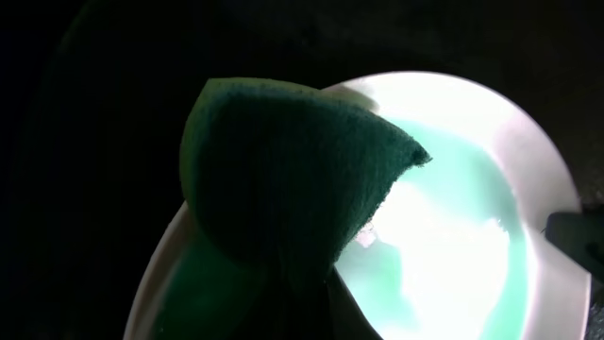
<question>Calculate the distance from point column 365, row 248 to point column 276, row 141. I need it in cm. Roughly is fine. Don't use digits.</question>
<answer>Six centimetres</answer>
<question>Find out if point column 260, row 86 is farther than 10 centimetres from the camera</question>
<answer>No</answer>
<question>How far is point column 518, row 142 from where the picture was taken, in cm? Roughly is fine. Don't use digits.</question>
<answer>Twelve centimetres</answer>
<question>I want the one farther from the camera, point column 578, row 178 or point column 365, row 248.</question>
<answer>Point column 578, row 178</answer>
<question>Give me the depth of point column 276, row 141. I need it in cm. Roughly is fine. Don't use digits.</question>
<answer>Eight centimetres</answer>
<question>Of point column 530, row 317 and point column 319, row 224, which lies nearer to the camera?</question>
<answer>Point column 319, row 224</answer>
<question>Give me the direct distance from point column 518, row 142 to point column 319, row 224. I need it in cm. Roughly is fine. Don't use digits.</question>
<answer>Nine centimetres</answer>
